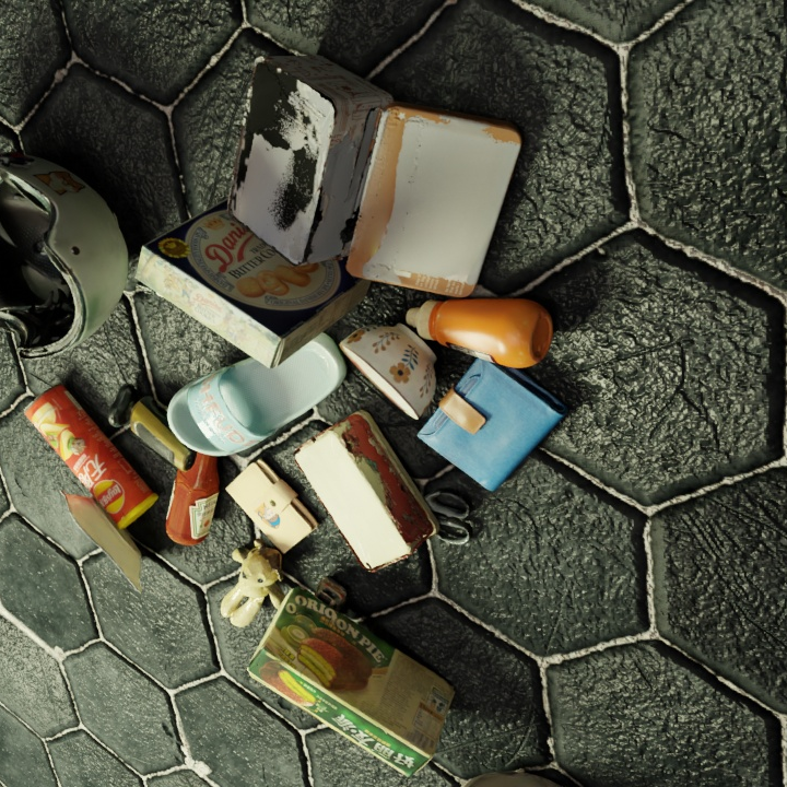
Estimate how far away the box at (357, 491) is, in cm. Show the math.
Edges: (327, 430), (409, 556)
Real size across the view ~ 17.1 cm
Size in the image = sqrt((409 - 327)**2 + (556 - 430)**2) = 150 px
Focal length ~ 1000 px
Depth = focal length * real size / size in the image = 1000 * 17.1 / 150 = 114.0 cm
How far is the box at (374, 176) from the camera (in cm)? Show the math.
Edges: (241, 139), (497, 220)
Real size across the view ~ 25.9 cm
Size in the image = sqrt((497 - 241)**2 + (220 - 139)**2) = 269 px
Depth = focal length * real size / size in the image = 1000 * 25.9 / 269 = 96.3 cm
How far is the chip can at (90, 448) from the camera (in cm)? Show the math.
Edges: (39, 396), (141, 515)
Real size across the view ~ 22.1 cm
Size in the image = sqrt((141 - 39)**2 + (515 - 396)**2) = 157 px
Depth = focal length * real size / size in the image = 1000 * 22.1 / 157 = 140.8 cm
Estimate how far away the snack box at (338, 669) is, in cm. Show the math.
Edges: (268, 627), (439, 739)
Real size across the view ~ 25.1 cm
Size in the image = sqrt((439 - 268)**2 + (739 - 627)**2) = 204 px
Depth = focal length * real size / size in the image = 1000 * 25.1 / 204 = 123.0 cm
